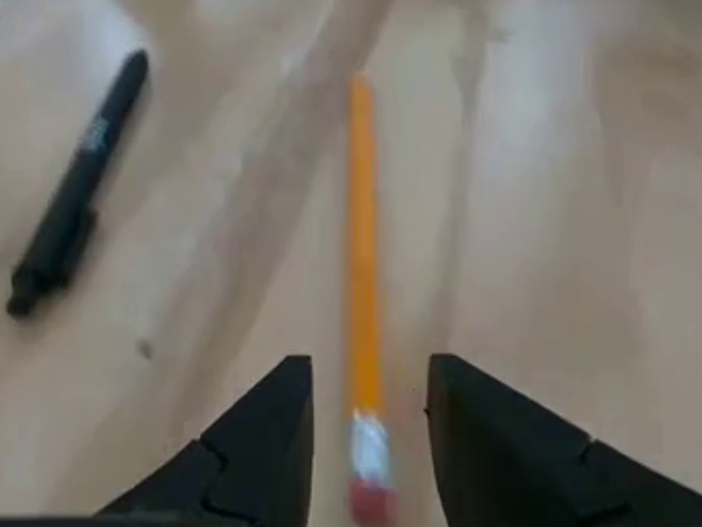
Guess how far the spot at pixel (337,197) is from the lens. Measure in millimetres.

About 205 millimetres.

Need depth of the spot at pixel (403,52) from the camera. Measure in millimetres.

About 292 millimetres.

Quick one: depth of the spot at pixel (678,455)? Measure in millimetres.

About 145 millimetres.

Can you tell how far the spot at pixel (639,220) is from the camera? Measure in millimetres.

About 210 millimetres.

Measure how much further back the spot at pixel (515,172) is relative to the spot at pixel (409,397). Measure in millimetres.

About 76 millimetres.

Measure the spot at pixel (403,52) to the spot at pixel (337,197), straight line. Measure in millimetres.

About 115 millimetres.

